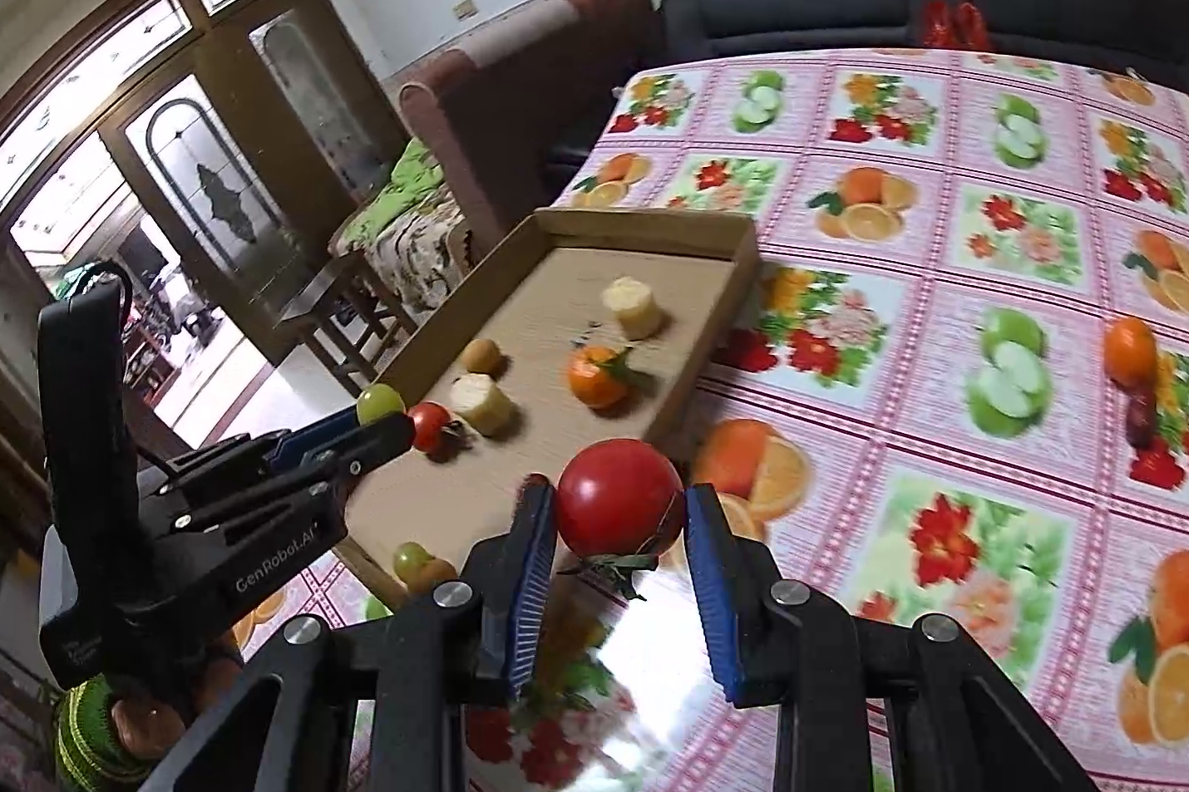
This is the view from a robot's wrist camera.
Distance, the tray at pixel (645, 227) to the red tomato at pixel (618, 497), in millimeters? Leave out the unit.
290
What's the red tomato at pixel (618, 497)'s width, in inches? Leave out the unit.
1.2
